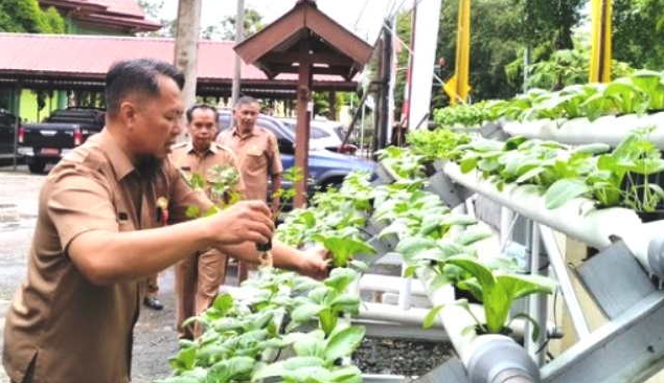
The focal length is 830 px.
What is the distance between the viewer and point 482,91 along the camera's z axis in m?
29.8

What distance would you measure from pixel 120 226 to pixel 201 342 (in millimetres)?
391

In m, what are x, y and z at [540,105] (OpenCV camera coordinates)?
(0.68, -0.28, 2.70)

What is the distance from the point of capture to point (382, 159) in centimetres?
484

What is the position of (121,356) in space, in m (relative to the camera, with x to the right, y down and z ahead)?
(-0.64, 0.50, 2.52)

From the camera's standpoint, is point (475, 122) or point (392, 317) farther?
point (475, 122)

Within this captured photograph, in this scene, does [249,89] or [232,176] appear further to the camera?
[249,89]

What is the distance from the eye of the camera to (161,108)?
2.26 m

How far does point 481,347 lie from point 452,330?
0.15 meters

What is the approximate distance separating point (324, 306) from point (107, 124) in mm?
840

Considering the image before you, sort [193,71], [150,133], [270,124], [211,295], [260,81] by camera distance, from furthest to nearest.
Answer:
[260,81] → [270,124] → [193,71] → [211,295] → [150,133]

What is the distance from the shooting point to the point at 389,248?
2672 millimetres

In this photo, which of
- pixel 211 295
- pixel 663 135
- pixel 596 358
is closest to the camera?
pixel 596 358

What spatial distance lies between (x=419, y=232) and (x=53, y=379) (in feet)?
3.66

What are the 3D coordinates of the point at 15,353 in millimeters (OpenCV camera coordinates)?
(-901, 459, 2367)

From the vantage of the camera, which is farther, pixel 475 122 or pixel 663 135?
pixel 475 122

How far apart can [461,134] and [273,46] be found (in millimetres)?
3082

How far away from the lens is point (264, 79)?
17.8 m

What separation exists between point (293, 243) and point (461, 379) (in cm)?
207

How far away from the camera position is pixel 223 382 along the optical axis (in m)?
1.90

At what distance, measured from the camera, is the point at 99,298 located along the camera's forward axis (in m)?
2.34

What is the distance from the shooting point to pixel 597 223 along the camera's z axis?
1407 mm

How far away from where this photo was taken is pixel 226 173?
9.19 feet
